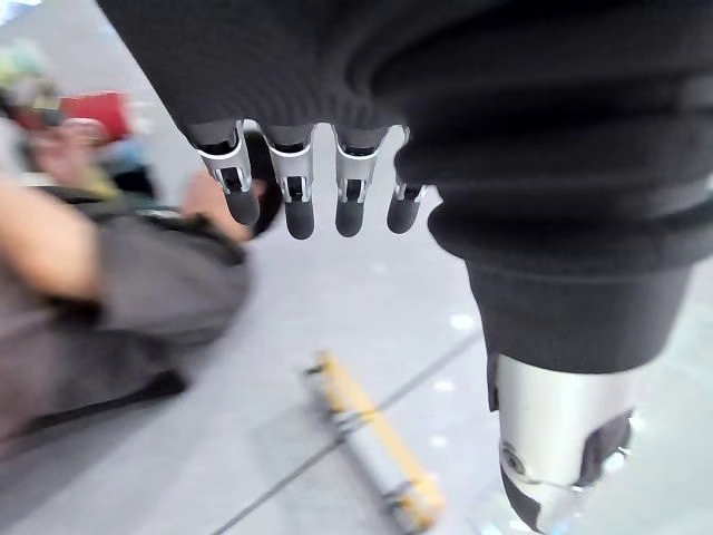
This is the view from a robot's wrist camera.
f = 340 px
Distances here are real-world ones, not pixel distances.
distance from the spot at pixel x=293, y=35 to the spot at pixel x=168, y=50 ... 2.6 cm
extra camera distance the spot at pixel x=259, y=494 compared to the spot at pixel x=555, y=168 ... 42.1 cm
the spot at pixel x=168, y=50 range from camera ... 6.9 cm
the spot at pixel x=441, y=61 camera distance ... 6.6 cm
